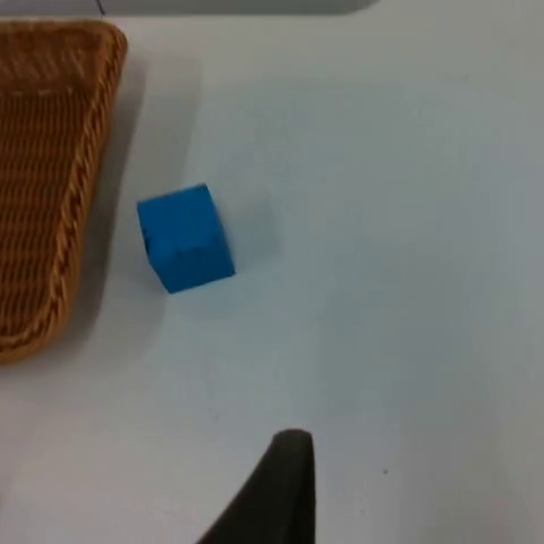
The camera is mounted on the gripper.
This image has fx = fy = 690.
The physical width of the blue cube comes out to 2.0 in.
Between the blue cube and the basket, the more distant from the lens is the basket.
